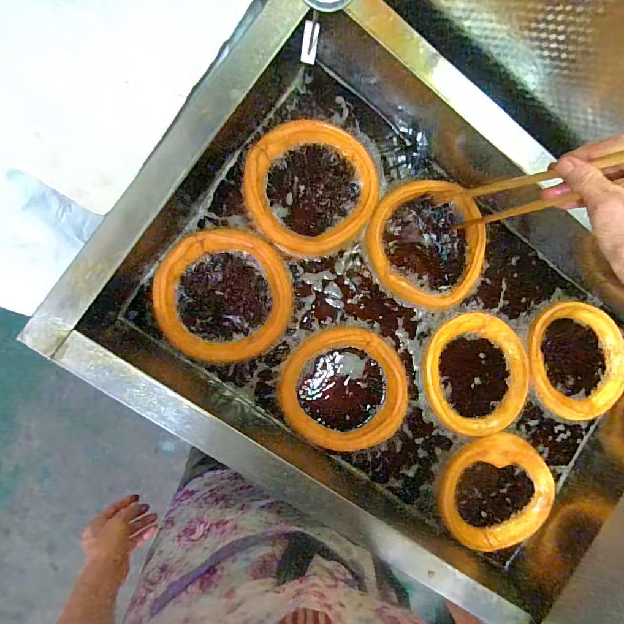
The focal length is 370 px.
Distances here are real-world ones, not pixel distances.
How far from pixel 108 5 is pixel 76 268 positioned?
1.509 ft

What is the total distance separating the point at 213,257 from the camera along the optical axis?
543 millimetres

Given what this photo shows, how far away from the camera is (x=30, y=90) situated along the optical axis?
55.0cm

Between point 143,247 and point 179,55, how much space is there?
48.3 centimetres

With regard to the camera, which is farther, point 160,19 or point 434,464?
point 160,19

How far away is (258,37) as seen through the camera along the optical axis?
0.477 meters

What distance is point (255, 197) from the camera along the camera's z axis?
54.2 centimetres

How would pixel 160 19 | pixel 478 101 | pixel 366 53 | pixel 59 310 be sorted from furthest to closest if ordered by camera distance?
pixel 160 19, pixel 366 53, pixel 478 101, pixel 59 310

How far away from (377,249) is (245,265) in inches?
7.90

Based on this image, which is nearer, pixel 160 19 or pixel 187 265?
pixel 187 265

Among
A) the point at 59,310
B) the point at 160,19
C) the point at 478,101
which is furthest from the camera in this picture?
the point at 160,19

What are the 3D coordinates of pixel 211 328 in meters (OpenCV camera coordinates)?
(-0.145, 0.026, 0.545)

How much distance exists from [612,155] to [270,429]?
0.505 meters

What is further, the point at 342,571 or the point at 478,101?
the point at 478,101

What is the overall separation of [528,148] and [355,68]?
0.278 m

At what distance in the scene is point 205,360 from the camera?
21.18 inches

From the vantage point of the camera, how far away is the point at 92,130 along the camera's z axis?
0.638 m

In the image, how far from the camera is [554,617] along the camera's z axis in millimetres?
463

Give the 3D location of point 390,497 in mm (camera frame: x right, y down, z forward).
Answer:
(127, 300, 560)

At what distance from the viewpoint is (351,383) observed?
0.558 meters

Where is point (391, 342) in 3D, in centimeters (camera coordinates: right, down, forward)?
(12.6, 4.9, 56.4)

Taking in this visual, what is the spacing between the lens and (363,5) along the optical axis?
18.46 inches

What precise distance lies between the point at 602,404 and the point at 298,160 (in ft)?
2.132
